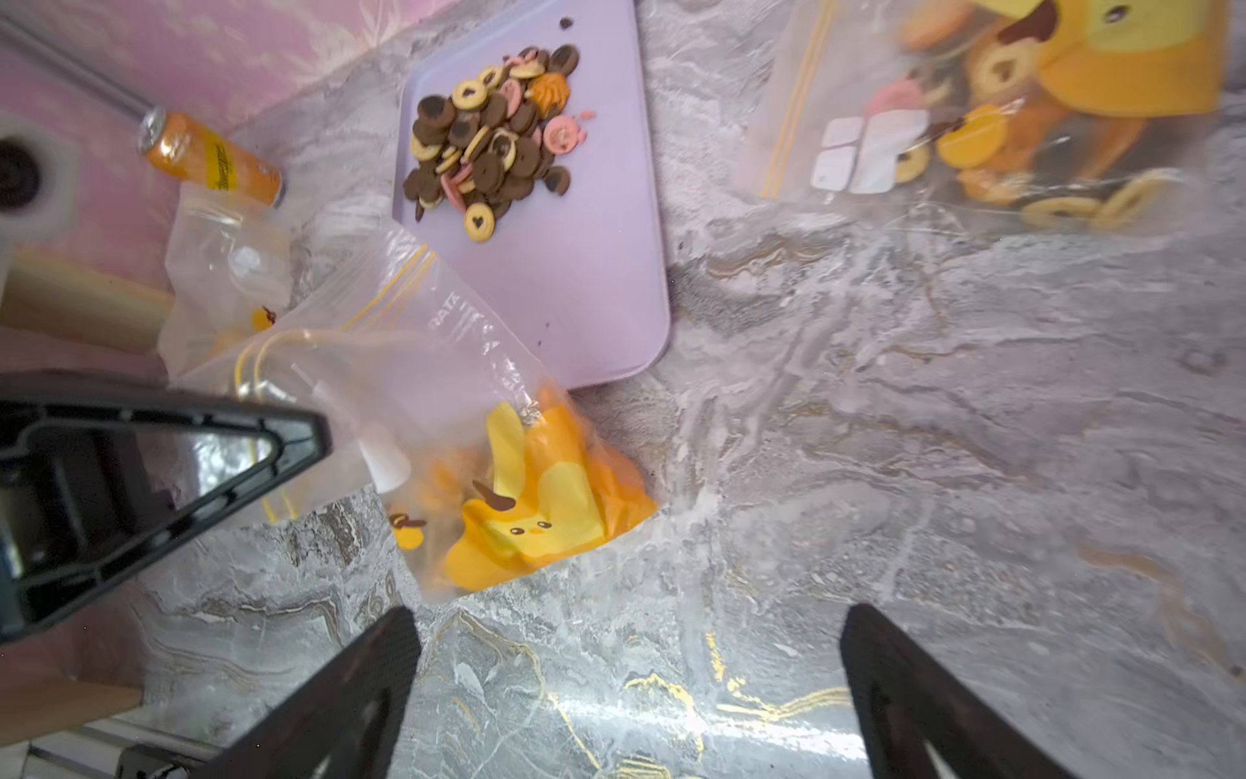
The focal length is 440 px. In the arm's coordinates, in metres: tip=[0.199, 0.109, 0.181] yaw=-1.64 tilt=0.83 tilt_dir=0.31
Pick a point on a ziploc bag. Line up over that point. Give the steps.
Ziploc bag: at (503, 488)
Going straight down, the gripper lands at: (741, 566)
Offset right in the picture: about -0.095 m
Offset up in the picture: about 0.036 m
Picture right, in the arm's axes = (cos(yaw), sin(yaw)) = (cos(-1.64), sin(-1.64)) = (-0.069, -0.998)
Picture up, in the arm's axes = (-sin(yaw), cos(yaw)) = (0.998, -0.069)
Move = offset right * picture right + offset up * picture up = -0.095 * (-0.069, -0.998) + 0.036 * (0.998, -0.069) = (0.042, 0.092) m
Target = tip + move = (0.199, 0.109) + (0.042, 0.092) = (0.241, 0.201) m
Length of the move = sqrt(0.042^2 + 0.092^2) = 0.101 m
Lined up to begin with (within 0.02 m)? 0.101 >= 0.02, so no
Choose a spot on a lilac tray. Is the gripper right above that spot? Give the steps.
Lilac tray: at (568, 269)
Going straight down, the gripper lands at: (741, 566)
Offset right in the picture: about -0.118 m
Offset up in the picture: about 0.199 m
Picture right, in the arm's axes = (cos(yaw), sin(yaw)) = (cos(-1.64), sin(-1.64)) = (-0.069, -0.998)
Picture up, in the arm's axes = (-sin(yaw), cos(yaw)) = (0.998, -0.069)
Move = offset right * picture right + offset up * picture up = -0.118 * (-0.069, -0.998) + 0.199 * (0.998, -0.069) = (0.207, 0.104) m
Target = tip + move = (0.199, 0.109) + (0.207, 0.104) = (0.406, 0.213) m
Length of the move = sqrt(0.207^2 + 0.104^2) = 0.232 m
Lined up (within 0.02 m)? 0.232 >= 0.02, so no
